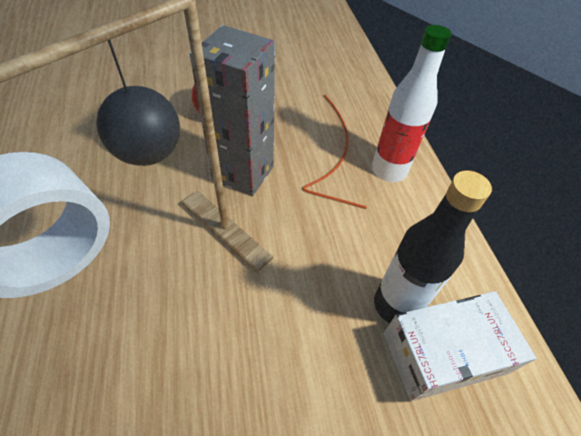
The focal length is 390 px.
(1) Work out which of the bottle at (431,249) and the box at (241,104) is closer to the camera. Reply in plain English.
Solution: The bottle.
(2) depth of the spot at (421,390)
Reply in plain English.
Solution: It's about 39.7 cm away.
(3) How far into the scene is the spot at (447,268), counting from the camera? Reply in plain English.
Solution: Roughly 36.9 cm from the viewpoint.
